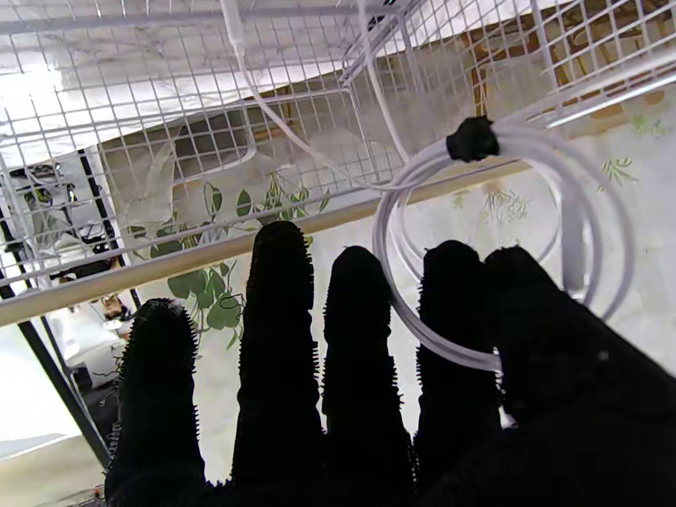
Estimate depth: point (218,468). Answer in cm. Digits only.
74.2

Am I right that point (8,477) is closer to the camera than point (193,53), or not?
no

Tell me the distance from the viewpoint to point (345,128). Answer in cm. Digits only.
72.7

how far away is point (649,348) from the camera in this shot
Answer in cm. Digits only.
64.2

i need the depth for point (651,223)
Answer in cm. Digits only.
65.1

